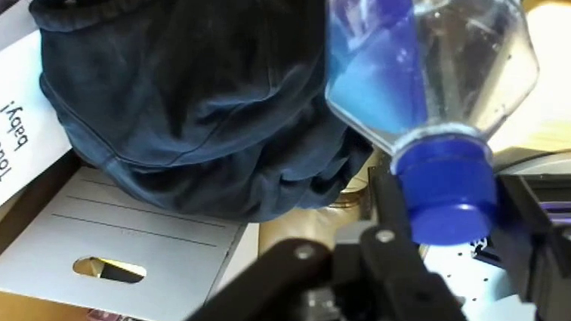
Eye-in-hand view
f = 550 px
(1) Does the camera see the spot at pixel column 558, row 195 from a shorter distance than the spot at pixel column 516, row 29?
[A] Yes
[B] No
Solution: B
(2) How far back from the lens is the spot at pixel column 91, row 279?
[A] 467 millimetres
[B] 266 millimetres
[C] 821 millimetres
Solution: C
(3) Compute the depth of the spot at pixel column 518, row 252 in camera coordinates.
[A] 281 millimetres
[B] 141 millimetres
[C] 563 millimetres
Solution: B
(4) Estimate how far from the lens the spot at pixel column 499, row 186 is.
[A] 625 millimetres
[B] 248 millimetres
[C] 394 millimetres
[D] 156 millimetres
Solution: D
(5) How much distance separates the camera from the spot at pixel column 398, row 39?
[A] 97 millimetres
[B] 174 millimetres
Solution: B
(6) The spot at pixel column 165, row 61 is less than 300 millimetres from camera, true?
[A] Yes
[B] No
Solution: B
